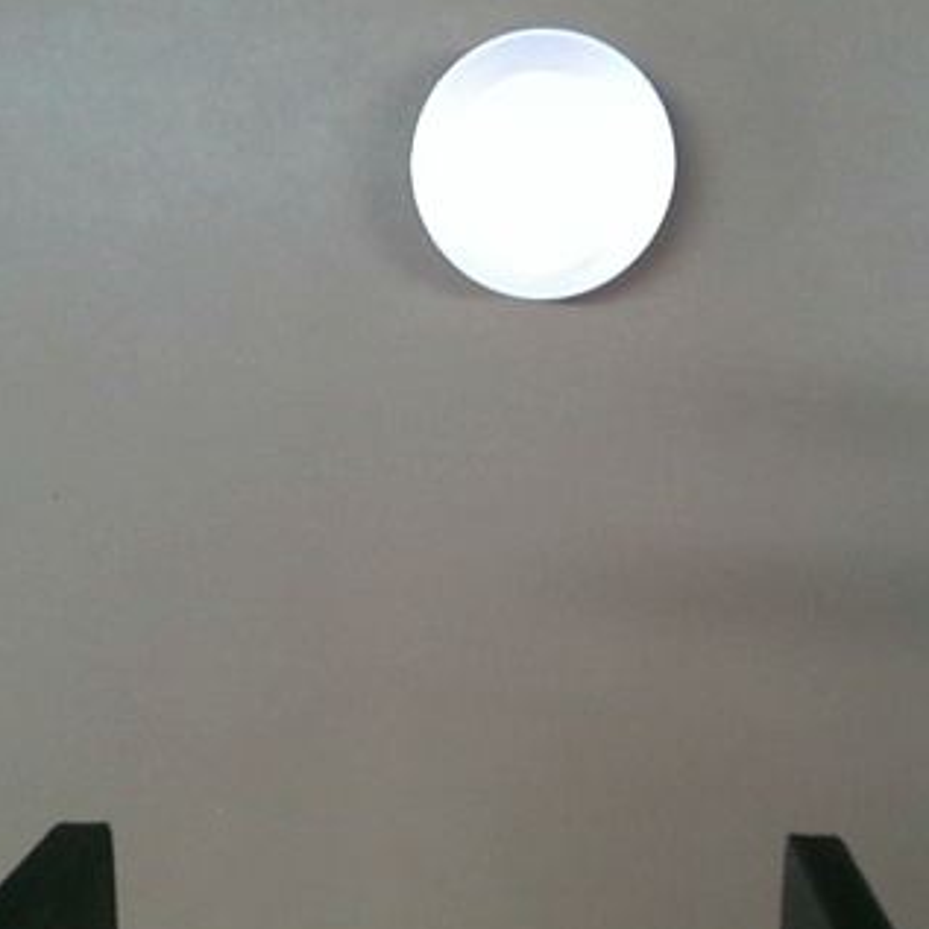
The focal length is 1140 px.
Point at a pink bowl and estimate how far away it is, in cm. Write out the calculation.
Location: (543, 165)
Endpoints: (542, 30), (542, 300)
Apparent size = 300 - 30 = 270 px
Actual size ≈ 12.5 cm
Depth = focal length × actual size / apparent size = 1140 × 12.5 / 270 = 52.8 cm
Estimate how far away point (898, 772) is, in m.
0.609
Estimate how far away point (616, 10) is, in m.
0.547
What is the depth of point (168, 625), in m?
0.608
